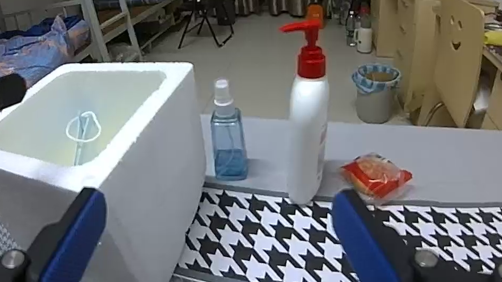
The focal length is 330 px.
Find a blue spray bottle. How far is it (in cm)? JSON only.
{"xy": [229, 138], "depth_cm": 37.3}
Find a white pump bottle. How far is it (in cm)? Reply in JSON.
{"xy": [308, 135], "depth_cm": 29.9}
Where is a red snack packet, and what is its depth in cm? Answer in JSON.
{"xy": [377, 174], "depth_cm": 33.7}
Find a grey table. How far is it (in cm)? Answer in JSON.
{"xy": [456, 157], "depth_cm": 36.2}
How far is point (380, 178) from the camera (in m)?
0.33
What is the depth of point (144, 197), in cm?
22.8
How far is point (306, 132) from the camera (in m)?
0.30
